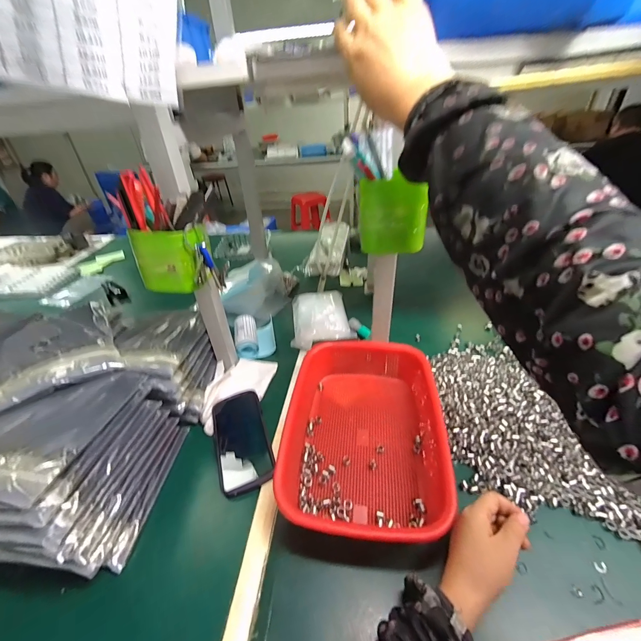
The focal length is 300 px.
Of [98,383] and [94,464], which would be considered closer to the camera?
[94,464]

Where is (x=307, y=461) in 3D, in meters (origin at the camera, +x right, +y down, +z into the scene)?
(-0.019, 0.202, 0.432)

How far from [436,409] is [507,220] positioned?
29.8cm

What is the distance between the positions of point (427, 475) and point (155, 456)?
38.5 centimetres

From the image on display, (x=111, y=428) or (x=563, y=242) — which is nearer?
(x=563, y=242)

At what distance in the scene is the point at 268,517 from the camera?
390mm

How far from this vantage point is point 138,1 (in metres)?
0.294

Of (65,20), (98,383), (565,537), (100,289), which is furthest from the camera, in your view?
(100,289)

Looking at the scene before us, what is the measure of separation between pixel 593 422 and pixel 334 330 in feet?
1.617

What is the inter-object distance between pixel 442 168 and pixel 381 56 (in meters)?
0.120

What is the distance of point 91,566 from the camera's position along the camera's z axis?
33.3 centimetres

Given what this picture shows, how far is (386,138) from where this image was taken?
0.310 m

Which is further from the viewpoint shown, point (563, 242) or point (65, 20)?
point (65, 20)

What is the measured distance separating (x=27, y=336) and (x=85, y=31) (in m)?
0.419

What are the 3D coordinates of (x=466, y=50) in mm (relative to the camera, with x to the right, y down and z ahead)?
(164, -304, 339)

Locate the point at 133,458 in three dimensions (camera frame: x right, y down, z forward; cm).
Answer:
(-24.8, 18.2, 40.0)

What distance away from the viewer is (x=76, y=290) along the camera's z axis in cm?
101.2

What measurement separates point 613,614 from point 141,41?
0.747m

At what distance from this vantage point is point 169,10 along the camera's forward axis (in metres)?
0.300

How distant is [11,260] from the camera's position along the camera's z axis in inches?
50.78

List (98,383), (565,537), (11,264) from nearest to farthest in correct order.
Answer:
(565,537) → (98,383) → (11,264)

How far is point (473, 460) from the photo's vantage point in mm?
428

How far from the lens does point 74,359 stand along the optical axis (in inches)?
16.91
